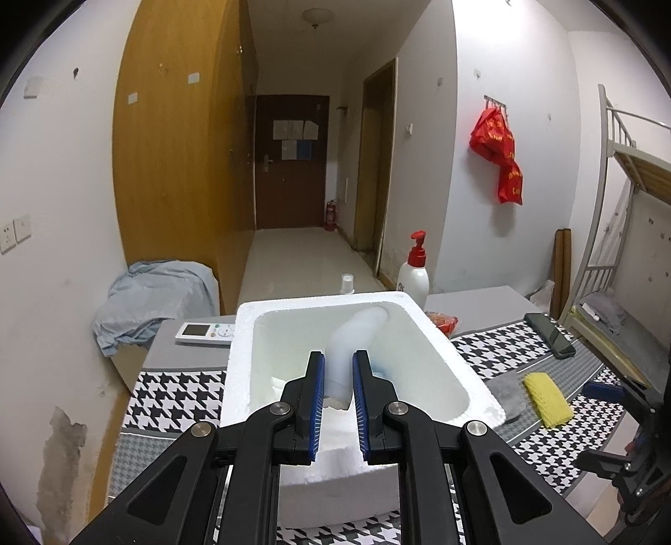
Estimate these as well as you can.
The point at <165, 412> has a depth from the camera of 0.27 metres.
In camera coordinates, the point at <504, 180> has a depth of 1.24 metres.
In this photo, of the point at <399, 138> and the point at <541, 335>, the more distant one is the point at <399, 138>.
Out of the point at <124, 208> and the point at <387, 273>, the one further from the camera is the point at <387, 273>.
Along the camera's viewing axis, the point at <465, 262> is 1.52 metres out.
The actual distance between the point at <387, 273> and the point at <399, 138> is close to 1.15 metres.
